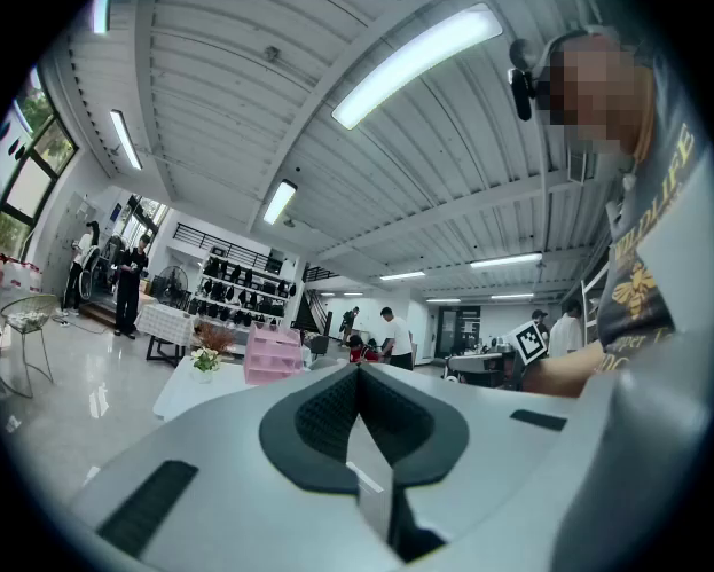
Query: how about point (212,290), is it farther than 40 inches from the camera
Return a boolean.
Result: True
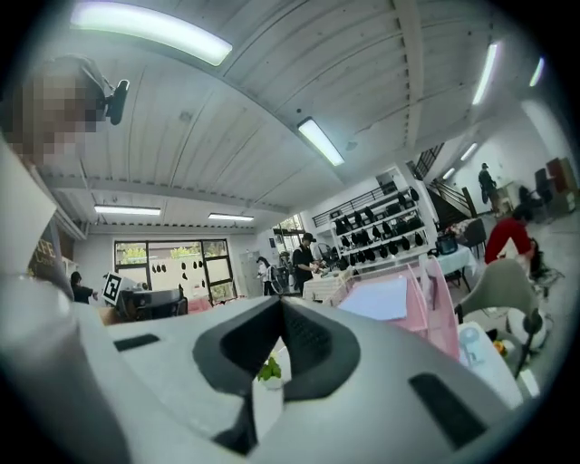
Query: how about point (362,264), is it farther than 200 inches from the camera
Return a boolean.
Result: False
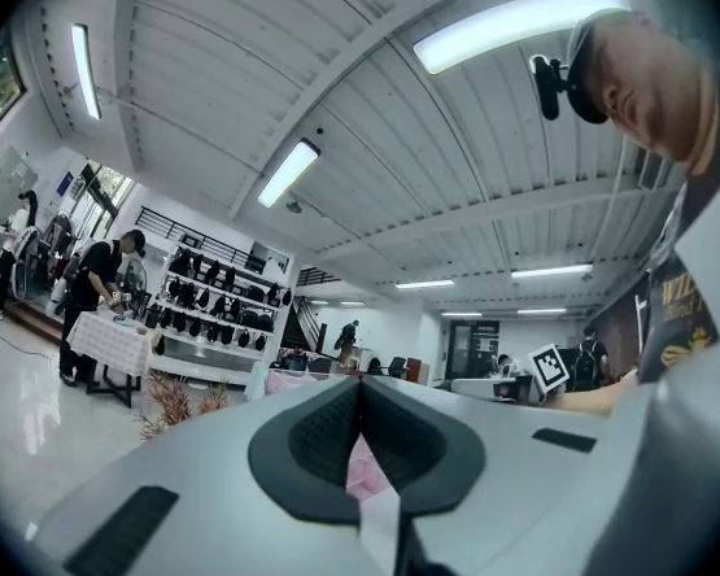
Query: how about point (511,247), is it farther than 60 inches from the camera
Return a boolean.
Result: True
